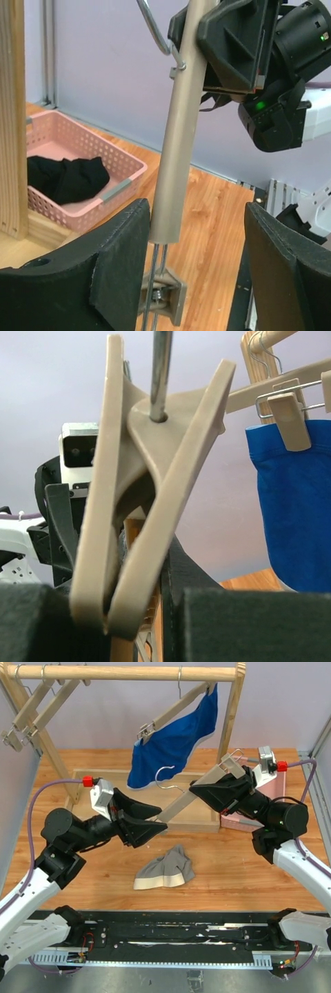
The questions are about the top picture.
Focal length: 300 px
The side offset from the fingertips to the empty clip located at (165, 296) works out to 15 mm left.
